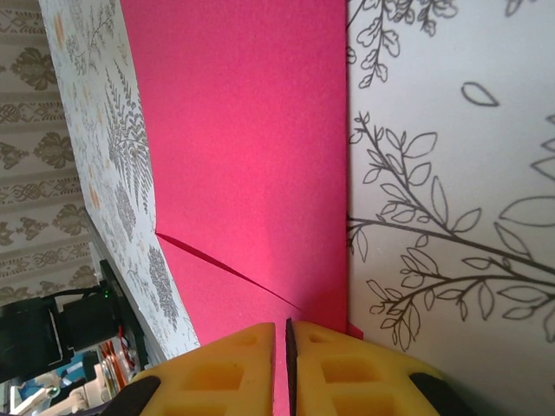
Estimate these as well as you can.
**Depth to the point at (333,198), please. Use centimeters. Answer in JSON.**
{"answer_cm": 7.4}

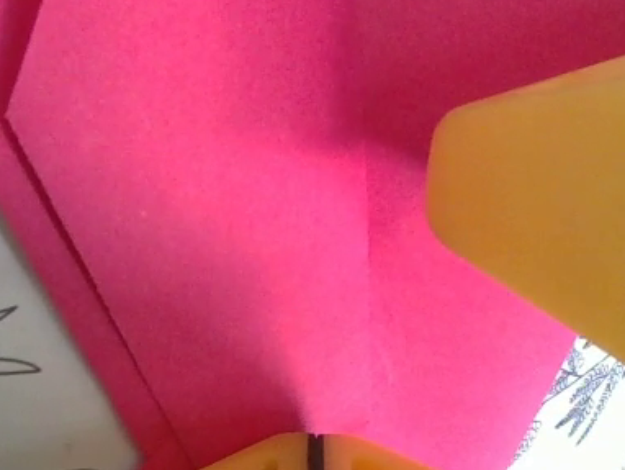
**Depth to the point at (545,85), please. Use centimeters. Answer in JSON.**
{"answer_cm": 6.6}

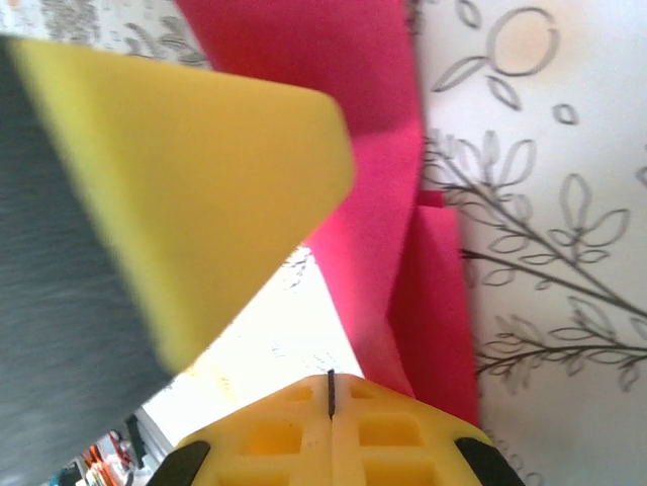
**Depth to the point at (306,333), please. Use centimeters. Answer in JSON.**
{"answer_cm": 11.6}

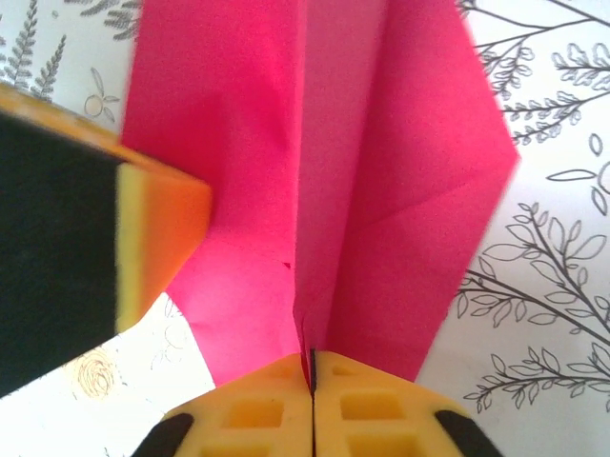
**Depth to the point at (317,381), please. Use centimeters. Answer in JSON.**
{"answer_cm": 7.3}

